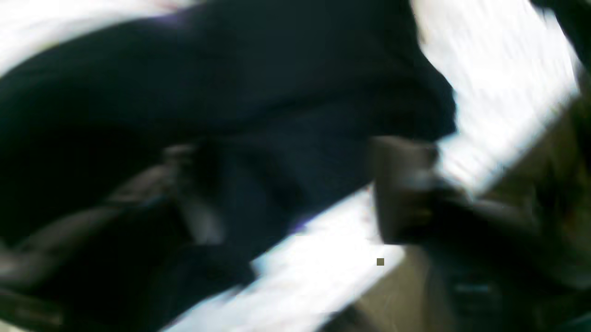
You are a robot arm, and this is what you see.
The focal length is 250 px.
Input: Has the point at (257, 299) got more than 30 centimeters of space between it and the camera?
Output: No
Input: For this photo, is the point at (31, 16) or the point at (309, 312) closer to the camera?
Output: point at (31, 16)
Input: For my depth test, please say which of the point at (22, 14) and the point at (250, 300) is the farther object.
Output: point at (250, 300)
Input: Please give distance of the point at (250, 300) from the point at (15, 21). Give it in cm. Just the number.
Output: 24.8
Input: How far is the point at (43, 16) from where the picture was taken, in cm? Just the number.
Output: 14.9
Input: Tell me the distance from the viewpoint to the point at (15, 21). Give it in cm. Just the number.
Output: 14.4
